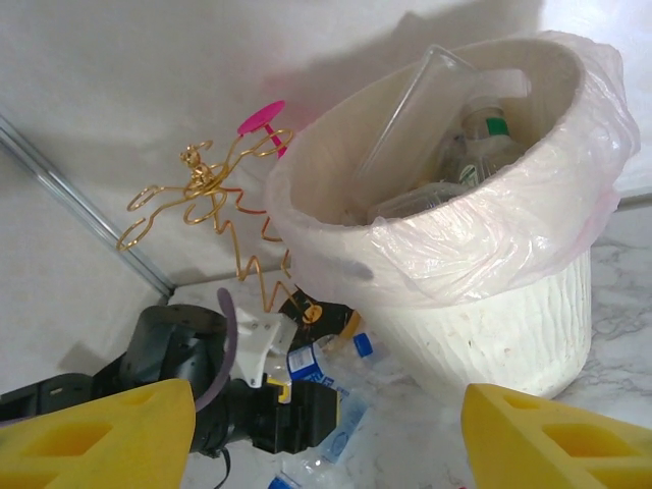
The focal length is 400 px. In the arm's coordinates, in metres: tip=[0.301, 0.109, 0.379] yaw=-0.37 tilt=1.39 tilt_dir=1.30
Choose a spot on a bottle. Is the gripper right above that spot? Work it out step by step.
Bottle: pixel (492, 150)
Going straight down, the gripper lands: below the image
Offset right in the image ≈ 0.105 m
Offset up in the image ≈ 0.297 m
Image right, in the arm's axes = (cos(yaw), sin(yaw)) = (cos(-0.37), sin(-0.37)) = (0.932, -0.362)
Image up, in the arm's axes = (-sin(yaw), cos(yaw)) = (0.362, 0.932)
Move = offset right × image right + offset up × image up = 0.105 × (0.932, -0.362) + 0.297 × (0.362, 0.932) = (0.205, 0.239) m
New position = tip + move = (0.301, 0.109) + (0.205, 0.239) = (0.506, 0.348) m
Distance to move = √(0.205² + 0.239²) = 0.315 m
Lined up (within 0.02 m)? 0.315 ≥ 0.02, so no
